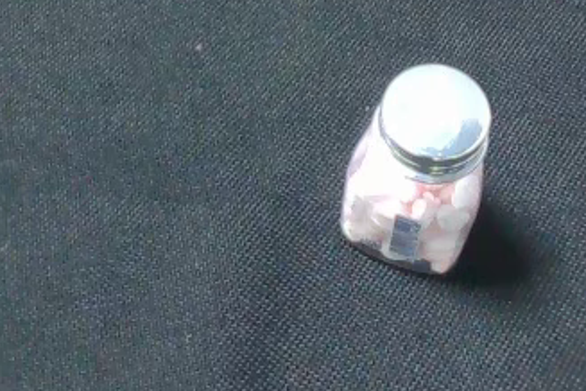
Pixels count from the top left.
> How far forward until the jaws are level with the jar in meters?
I'd say 0.166m.
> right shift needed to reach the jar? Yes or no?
Yes
